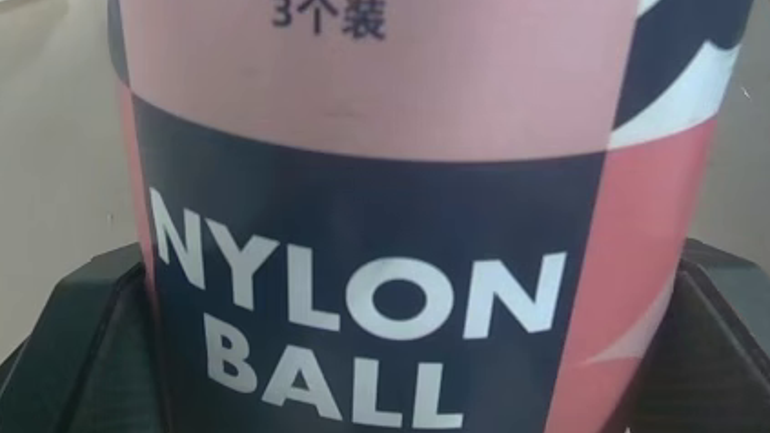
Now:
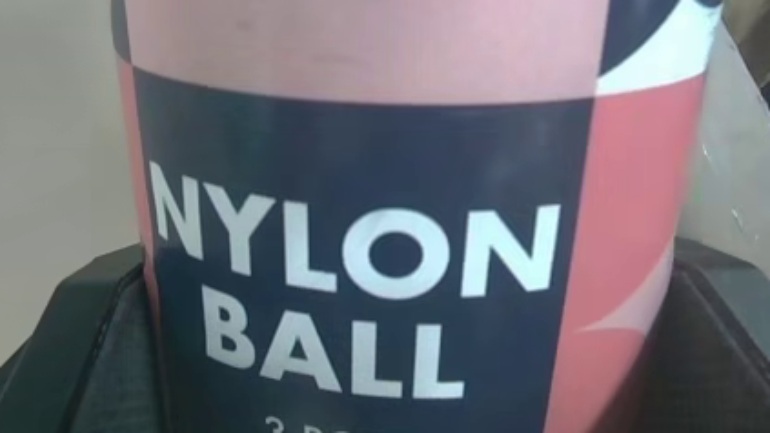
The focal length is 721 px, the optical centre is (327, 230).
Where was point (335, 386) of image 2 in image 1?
moved
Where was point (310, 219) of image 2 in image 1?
moved
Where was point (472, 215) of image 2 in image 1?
moved
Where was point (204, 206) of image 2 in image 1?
moved
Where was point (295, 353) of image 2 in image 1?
moved
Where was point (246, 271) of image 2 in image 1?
moved
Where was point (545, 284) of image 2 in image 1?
moved
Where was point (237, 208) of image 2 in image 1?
moved
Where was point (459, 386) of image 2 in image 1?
moved
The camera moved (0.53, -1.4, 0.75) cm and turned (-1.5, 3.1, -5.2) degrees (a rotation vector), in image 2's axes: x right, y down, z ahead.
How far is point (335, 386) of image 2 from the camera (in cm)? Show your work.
In image 1: it moved, so can't triangulate
Estimated depth ≈ 6.3 cm
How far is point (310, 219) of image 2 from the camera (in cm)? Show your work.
In image 1: it moved, so can't triangulate
Estimated depth ≈ 5.9 cm
